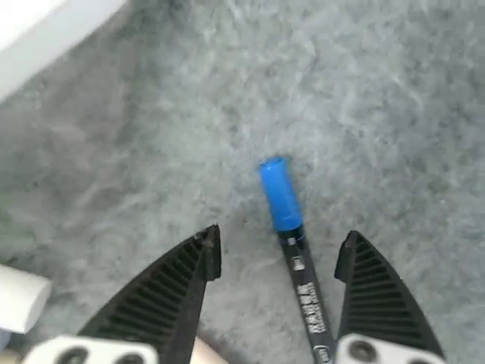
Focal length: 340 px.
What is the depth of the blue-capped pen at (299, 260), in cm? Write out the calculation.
Real span ≈ 1.0 cm
Endpoints: (286, 264), (311, 257)
Span in pixels = √((311 - 286)² + (264 - 257)²) = 26 px
Depth = focal length · real span / span in pixels = 340 · 1.0 / 26 = 13.1 cm
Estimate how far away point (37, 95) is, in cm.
11.6
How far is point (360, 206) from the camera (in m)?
0.138
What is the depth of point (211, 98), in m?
0.121
